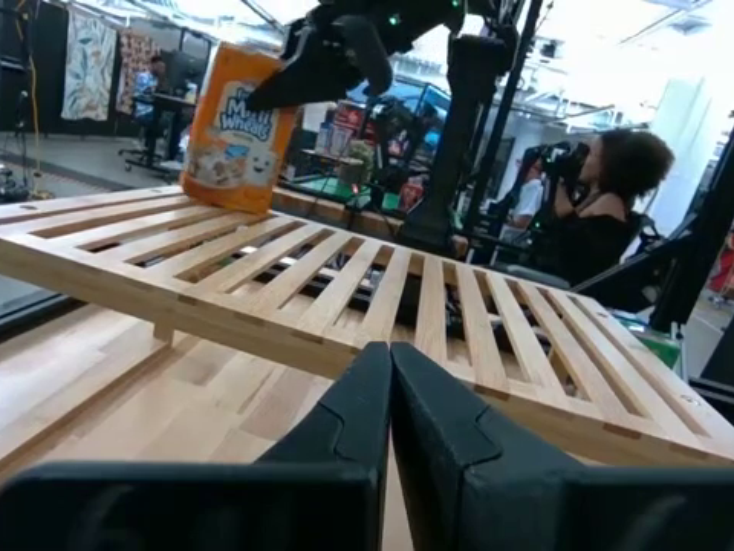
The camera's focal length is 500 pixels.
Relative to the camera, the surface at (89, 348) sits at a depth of 0.5m.
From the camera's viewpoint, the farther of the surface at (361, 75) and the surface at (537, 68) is the surface at (537, 68).
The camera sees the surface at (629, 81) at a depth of 4.4m.
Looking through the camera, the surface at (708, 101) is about 4.0m away.
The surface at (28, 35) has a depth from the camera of 3.5m.
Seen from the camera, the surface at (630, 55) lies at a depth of 4.3m.
